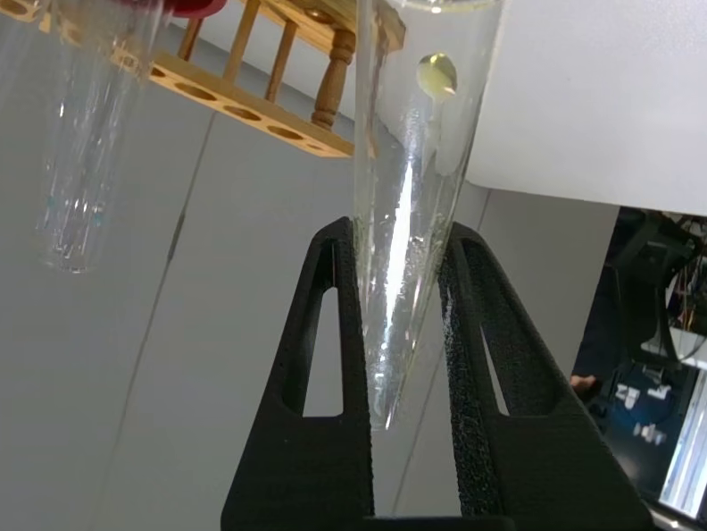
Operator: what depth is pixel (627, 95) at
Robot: 0.355 m from the camera.
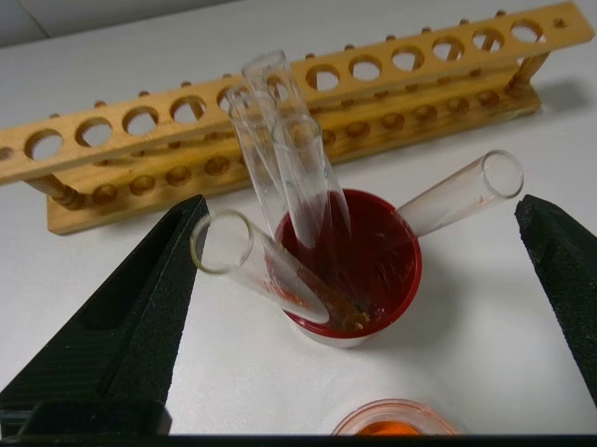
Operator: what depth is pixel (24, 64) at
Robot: 0.406 m from the camera.
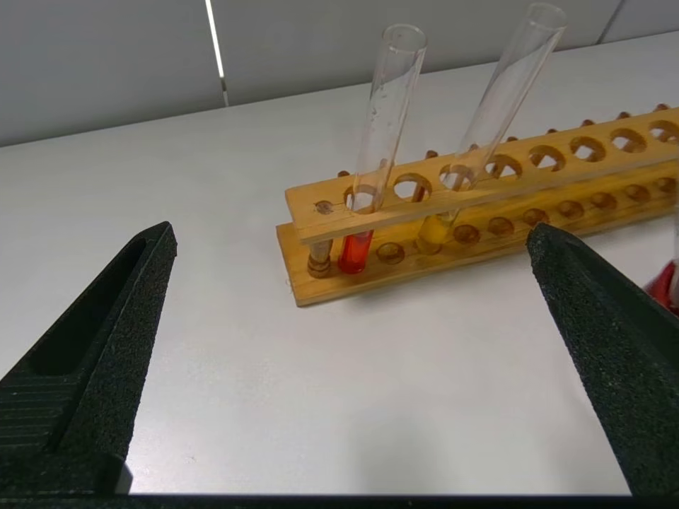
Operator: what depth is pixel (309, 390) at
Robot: 0.289 m from the camera.
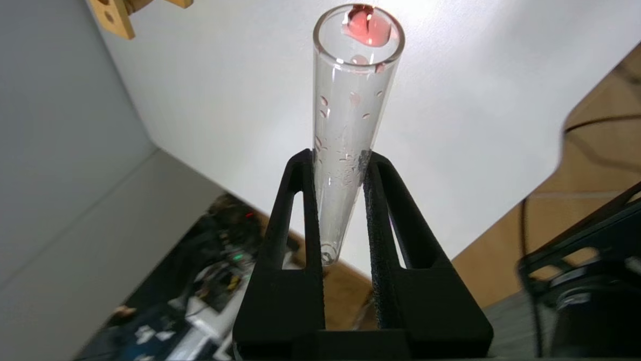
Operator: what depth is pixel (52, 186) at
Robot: 0.575 m from the camera.
